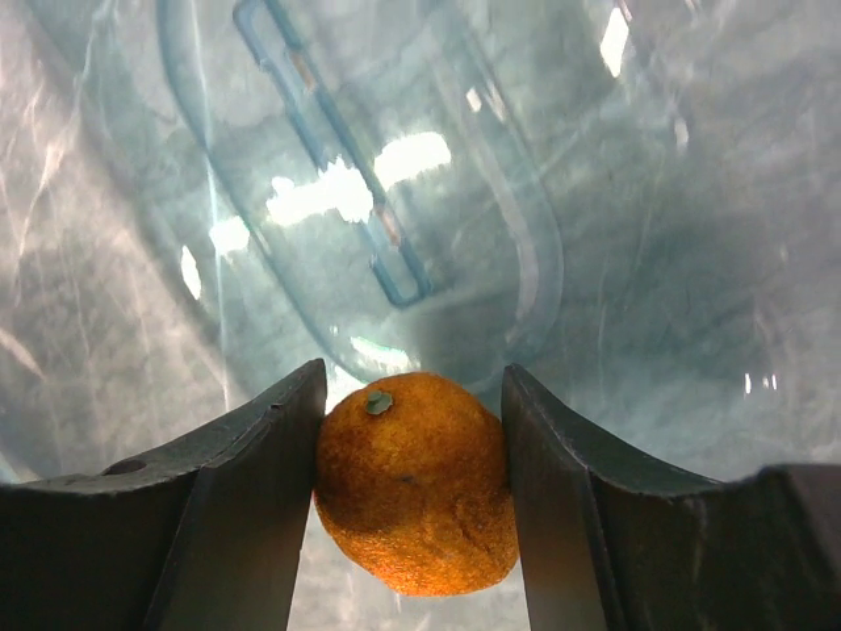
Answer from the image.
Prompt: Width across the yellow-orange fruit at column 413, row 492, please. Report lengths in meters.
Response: Roughly 0.049 meters

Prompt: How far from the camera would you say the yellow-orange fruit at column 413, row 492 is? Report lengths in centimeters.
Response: Roughly 12.2 centimeters

